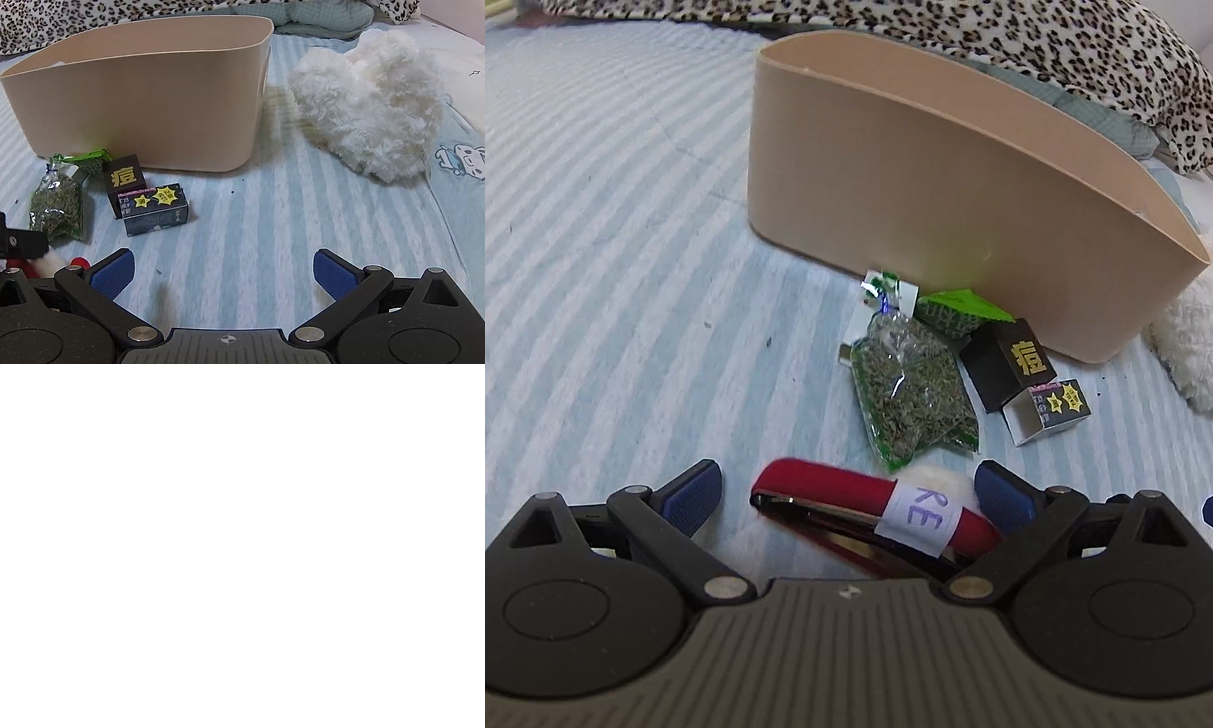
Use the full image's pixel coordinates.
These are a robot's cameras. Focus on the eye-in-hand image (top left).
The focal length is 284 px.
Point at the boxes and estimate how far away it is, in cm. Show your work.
Pixel: (153, 210)
Edge pixels: (122, 215), (187, 201)
Span in pixels = sqrt((187 - 122)**2 + (215 - 201)**2) = 66 px
Real span ~ 5.0 cm
Depth = focal length * real span / span in pixels = 284 * 5.0 / 66 = 21.5 cm
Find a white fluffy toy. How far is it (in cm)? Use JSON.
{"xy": [369, 105], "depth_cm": 22.5}
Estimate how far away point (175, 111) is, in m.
0.212
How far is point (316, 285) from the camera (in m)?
0.179
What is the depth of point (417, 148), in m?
0.213
